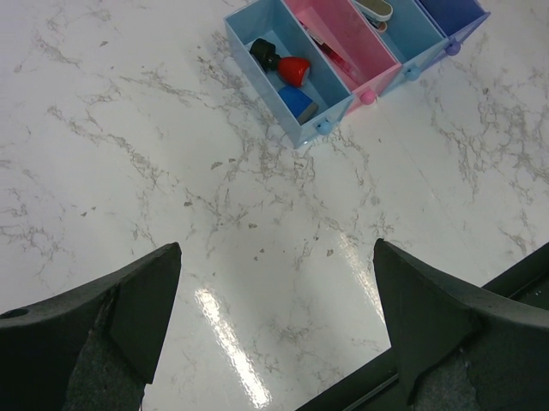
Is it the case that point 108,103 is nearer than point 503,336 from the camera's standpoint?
No

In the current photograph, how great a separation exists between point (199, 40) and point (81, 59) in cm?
15.7

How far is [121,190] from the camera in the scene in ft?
1.370

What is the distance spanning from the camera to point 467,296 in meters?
0.084

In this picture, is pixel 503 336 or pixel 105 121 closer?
pixel 503 336

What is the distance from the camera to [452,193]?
460 mm

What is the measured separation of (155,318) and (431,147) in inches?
17.76

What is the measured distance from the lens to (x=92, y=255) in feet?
1.316

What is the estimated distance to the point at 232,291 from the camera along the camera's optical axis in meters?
0.410

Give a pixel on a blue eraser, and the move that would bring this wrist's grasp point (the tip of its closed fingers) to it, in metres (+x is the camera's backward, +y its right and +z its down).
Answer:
(298, 102), offset (-0.283, 0.026, -0.153)

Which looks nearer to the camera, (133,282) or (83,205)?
(133,282)

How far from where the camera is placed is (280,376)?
0.398 metres

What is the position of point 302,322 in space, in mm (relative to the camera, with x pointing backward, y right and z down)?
(-411, 28, 142)

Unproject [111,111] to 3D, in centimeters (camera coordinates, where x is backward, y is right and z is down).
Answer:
(-43.4, -21.9, -12.4)

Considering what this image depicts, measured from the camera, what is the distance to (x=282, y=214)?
0.432 meters

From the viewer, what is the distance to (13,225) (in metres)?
0.398

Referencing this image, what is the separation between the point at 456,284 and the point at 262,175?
35.8 cm

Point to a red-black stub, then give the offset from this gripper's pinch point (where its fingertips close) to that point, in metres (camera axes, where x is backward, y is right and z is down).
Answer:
(282, 63), offset (-0.274, 0.006, -0.200)

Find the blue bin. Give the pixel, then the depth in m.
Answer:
[266, 28], 0.457 m

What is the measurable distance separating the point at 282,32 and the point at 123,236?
333 mm
